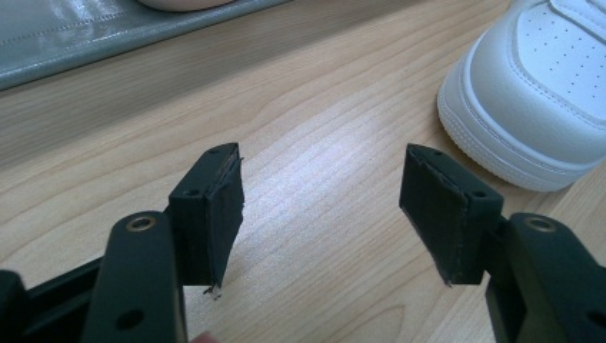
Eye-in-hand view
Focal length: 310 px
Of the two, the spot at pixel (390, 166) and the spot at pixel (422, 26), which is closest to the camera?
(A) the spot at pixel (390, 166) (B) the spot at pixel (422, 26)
A
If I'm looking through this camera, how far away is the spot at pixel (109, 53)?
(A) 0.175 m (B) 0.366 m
A
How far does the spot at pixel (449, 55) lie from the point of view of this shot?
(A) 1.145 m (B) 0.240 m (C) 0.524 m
B
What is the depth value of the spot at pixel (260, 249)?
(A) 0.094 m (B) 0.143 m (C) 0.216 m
B
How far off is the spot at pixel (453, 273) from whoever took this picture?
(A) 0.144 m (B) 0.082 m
B
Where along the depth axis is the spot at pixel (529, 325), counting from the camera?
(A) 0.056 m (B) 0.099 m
A
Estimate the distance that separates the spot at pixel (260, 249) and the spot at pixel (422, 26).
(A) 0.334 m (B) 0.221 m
B
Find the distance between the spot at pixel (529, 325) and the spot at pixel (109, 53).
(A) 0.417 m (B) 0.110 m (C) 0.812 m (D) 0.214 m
D
